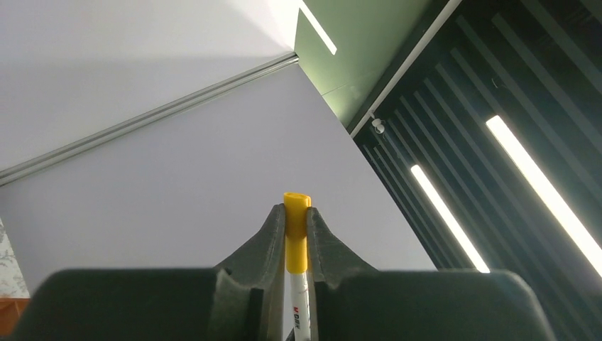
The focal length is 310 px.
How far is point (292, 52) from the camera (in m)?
1.054
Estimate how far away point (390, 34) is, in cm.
190.7
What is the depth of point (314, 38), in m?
1.560
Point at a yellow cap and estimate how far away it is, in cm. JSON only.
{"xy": [297, 202], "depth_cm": 13.9}
